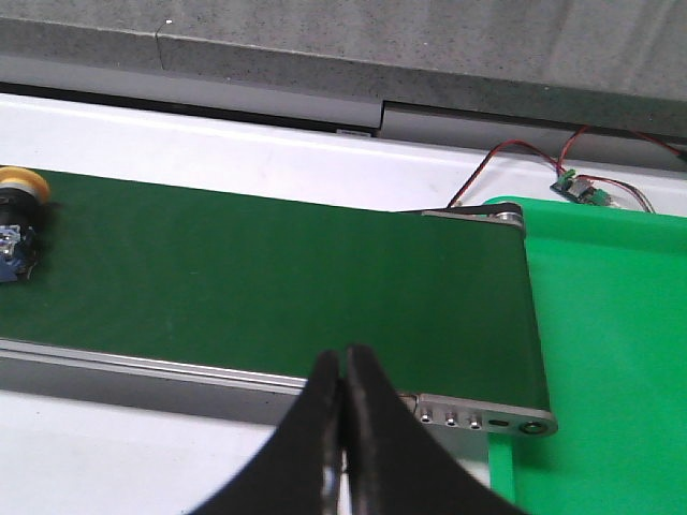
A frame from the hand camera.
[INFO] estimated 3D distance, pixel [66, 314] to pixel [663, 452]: 393 mm
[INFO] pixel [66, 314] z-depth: 323 mm
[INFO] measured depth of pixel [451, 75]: 497 mm
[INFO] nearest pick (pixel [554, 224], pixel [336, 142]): Pixel [554, 224]
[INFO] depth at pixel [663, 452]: 353 mm
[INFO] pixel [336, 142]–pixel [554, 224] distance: 234 mm
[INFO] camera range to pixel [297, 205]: 398 mm
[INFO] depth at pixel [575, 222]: 469 mm
